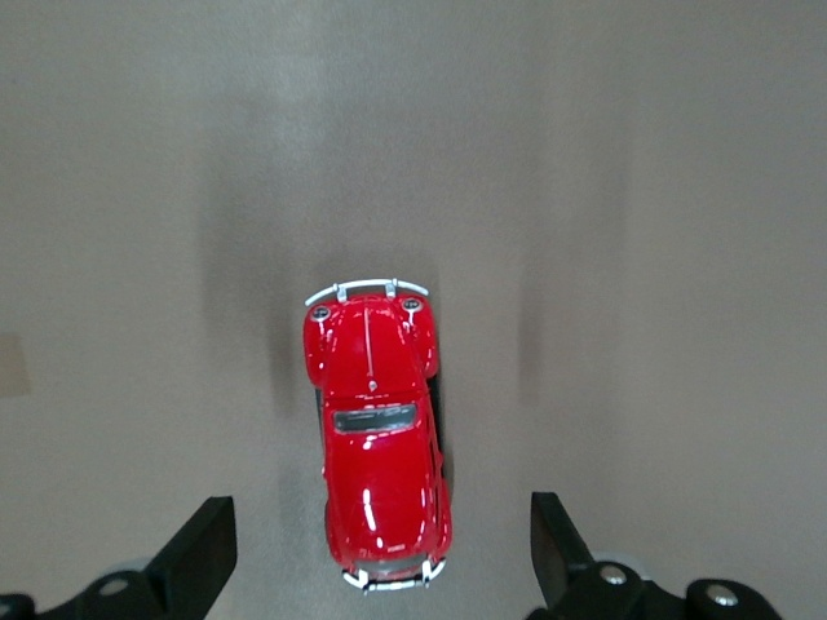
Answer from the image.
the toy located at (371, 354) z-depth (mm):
166
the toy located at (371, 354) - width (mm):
39
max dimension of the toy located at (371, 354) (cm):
11.3
